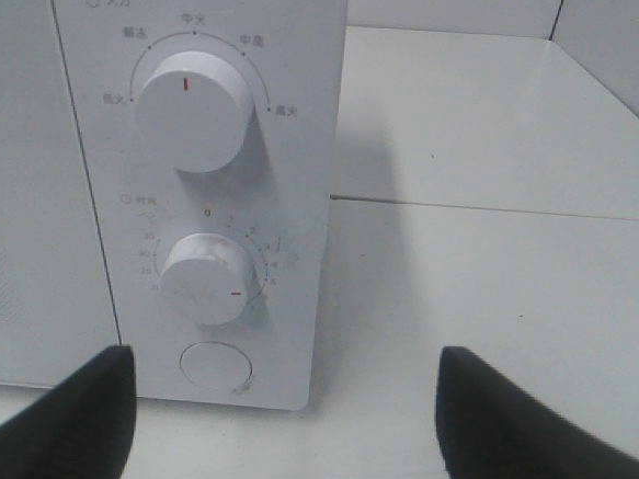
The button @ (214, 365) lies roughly 16 cm from the fingertips.
